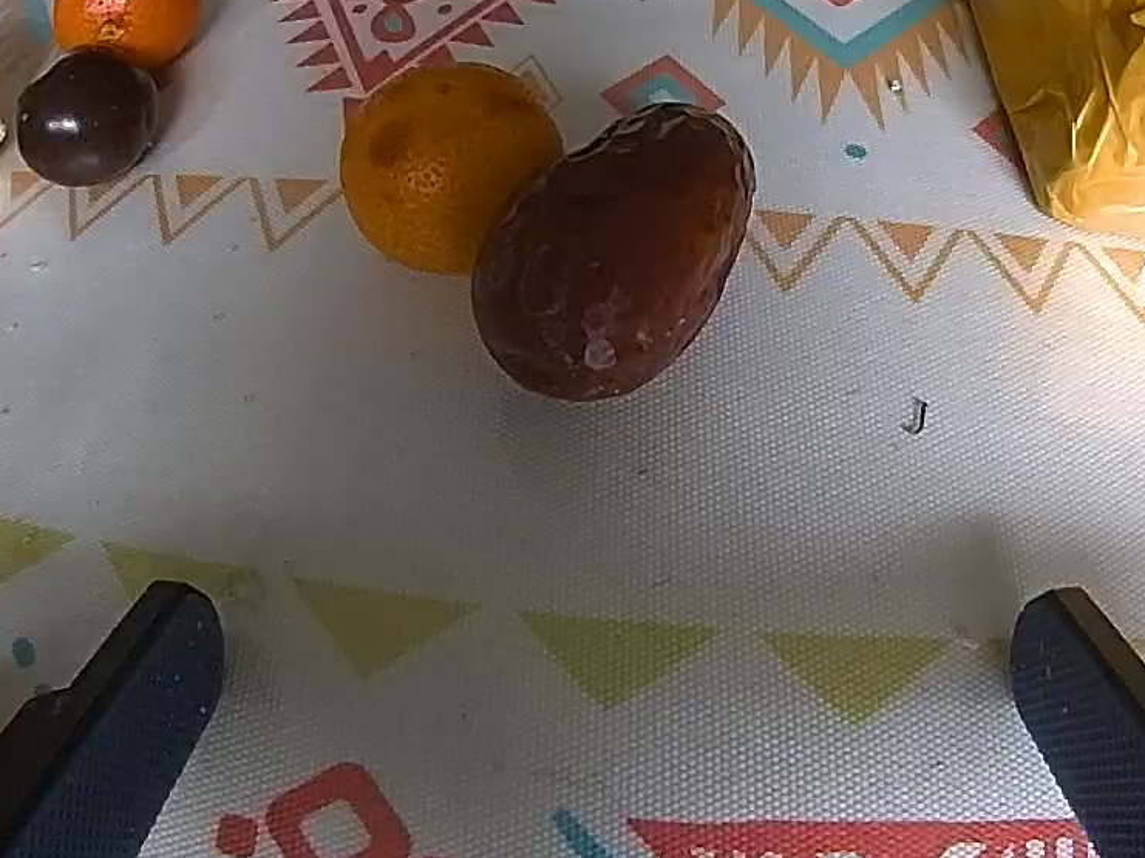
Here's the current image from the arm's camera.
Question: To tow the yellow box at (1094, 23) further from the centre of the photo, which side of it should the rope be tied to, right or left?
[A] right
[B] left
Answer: A

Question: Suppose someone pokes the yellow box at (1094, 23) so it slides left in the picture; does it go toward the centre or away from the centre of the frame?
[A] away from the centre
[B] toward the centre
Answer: B

